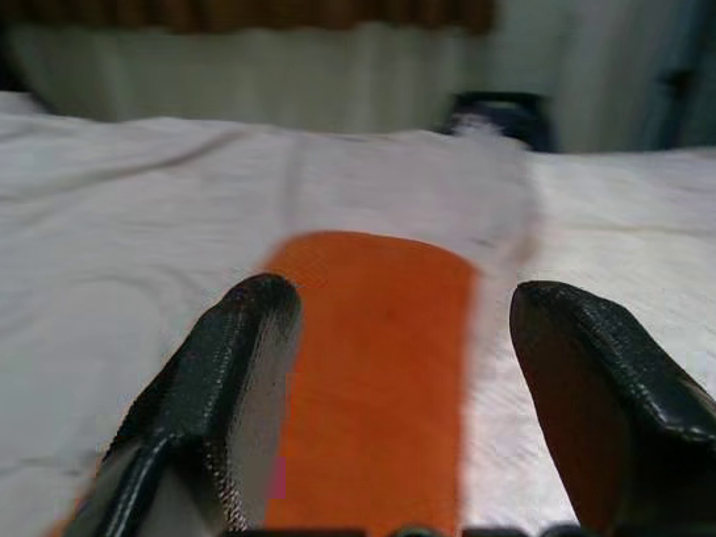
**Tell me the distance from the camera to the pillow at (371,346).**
39.5cm.

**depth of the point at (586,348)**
7.3cm.

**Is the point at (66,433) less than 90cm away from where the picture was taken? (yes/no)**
Yes.

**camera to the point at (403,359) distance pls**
39.4cm.

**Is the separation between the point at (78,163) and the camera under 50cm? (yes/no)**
No.

